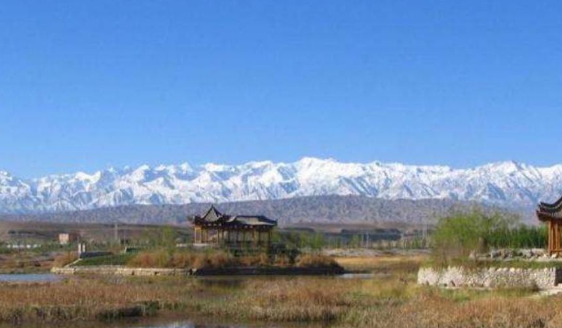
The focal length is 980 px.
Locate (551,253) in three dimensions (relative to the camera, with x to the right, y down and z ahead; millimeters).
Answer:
(13855, 4585, 50545)

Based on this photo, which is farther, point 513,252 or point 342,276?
point 342,276

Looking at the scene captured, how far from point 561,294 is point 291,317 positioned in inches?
456

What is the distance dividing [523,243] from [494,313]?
31.7 m

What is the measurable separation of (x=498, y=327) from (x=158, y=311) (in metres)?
15.4

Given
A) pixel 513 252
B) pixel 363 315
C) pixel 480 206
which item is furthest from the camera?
pixel 480 206

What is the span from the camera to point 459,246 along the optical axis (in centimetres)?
5430

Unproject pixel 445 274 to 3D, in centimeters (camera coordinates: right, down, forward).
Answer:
(824, 554, 4945)

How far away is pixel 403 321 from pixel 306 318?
5794 millimetres

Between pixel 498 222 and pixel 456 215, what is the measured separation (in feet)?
11.9

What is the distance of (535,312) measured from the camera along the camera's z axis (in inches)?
1257

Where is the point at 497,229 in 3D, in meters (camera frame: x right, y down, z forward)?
(13.89, 4.23, 63.23)

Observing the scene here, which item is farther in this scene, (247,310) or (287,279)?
(287,279)

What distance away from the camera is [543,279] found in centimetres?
4400

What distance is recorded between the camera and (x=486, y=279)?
1830 inches

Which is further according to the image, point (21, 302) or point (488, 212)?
point (488, 212)

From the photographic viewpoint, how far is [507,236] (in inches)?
2481

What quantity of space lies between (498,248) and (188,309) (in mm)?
25653

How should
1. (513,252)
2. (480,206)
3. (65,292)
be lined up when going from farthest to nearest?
(480,206)
(513,252)
(65,292)

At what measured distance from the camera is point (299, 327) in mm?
34866

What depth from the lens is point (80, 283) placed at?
52.2m

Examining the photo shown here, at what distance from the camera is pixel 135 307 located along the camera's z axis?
38730 mm

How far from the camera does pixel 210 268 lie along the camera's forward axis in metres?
78.6
